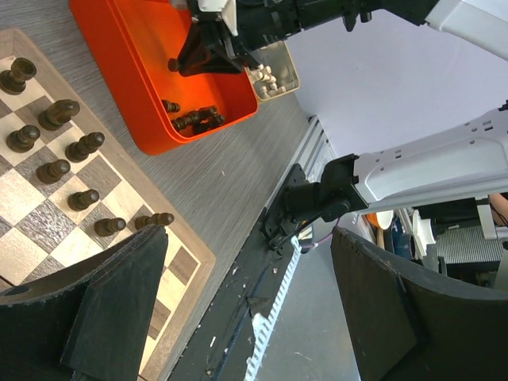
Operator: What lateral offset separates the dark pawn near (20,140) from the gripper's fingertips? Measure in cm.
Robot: About 16.1 centimeters left.
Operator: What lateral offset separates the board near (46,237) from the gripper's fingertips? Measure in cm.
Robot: About 15.1 centimeters left.
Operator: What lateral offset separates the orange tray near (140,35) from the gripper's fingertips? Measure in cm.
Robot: About 13.2 centimeters left.
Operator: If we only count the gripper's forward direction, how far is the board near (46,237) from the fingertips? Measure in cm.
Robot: 4.0 centimeters more.
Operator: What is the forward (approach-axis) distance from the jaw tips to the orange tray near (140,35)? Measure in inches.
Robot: 11.9 inches more.
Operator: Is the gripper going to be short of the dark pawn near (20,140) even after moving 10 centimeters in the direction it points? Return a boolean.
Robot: False
